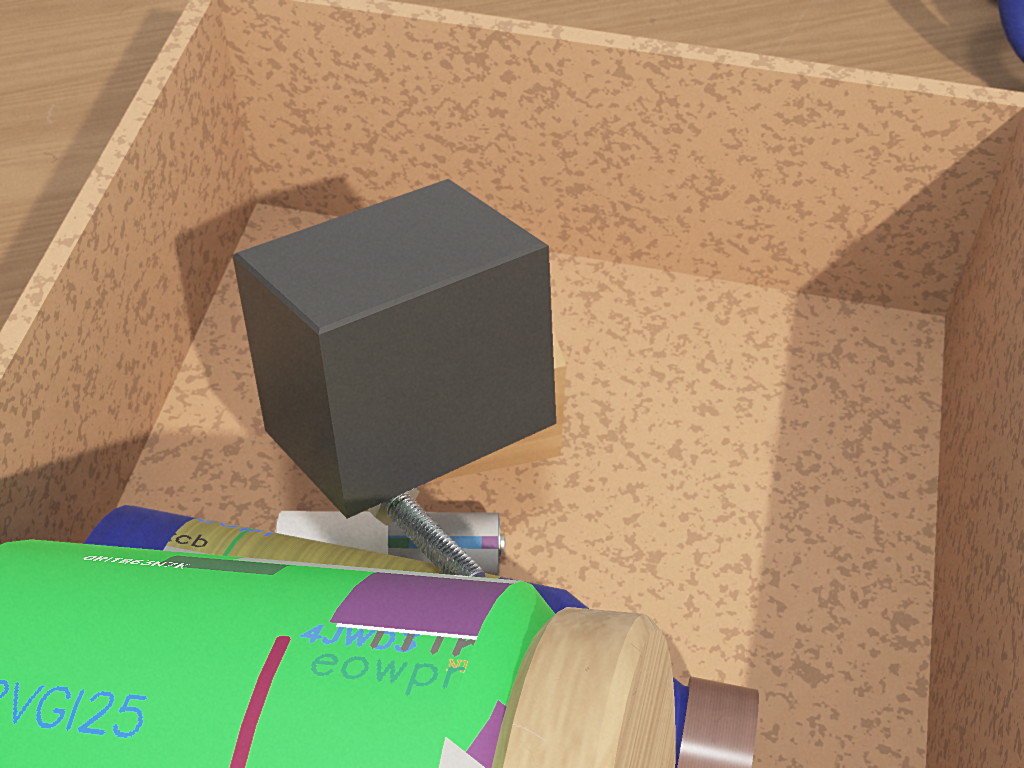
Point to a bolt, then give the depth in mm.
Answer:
[426, 534], 274 mm

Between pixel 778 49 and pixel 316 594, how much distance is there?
12.19 inches

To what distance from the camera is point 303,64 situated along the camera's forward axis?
0.360 metres

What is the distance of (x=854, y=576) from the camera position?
1.088 ft

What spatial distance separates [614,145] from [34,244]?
16.5 centimetres

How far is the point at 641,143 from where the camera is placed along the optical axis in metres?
0.356

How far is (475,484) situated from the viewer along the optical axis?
0.346m

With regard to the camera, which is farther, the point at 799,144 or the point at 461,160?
the point at 461,160

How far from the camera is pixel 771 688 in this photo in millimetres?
314

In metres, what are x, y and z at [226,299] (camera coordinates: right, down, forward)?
(-0.076, -0.022, 0.382)

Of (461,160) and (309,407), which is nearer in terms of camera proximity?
(309,407)

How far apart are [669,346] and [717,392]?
0.061 feet

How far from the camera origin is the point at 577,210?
14.93 inches

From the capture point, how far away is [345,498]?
0.266 meters

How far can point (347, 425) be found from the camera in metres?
0.258

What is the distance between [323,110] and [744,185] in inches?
4.29

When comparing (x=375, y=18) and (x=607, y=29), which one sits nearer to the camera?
(x=375, y=18)

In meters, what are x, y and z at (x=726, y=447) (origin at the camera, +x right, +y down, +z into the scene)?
(0.053, 0.016, 0.354)
